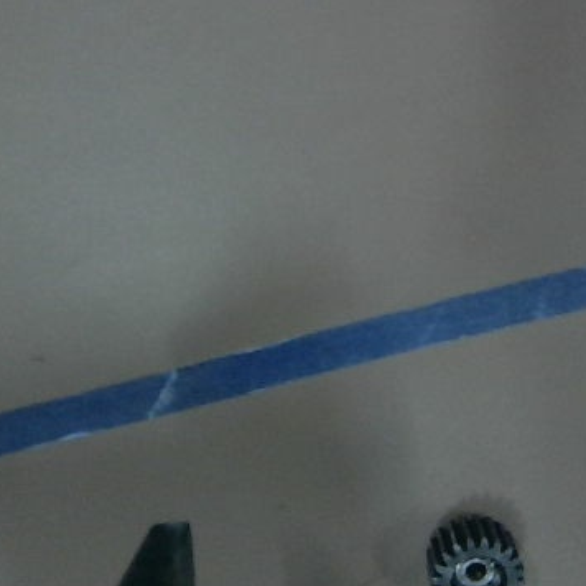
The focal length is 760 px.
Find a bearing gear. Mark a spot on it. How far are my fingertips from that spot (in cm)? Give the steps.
Where the fingertips would meet: pixel (420, 536), depth ≈ 16.0 cm
Bearing gear: pixel (476, 568), depth ≈ 18.4 cm
Forward = object depth − fingertip depth = 18.4 − 16.0 = 2.4 cm
Right of the fingertips ≈ 1.5 cm
Down from the fingertips ≈ 1.6 cm
Straight-line distance = √(forward² + right² + down²) = √(2.4² + 1.5² + 1.6²) = 3.3 cm
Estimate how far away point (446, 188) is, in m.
0.17
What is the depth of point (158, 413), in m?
0.17
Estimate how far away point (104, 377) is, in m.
0.17
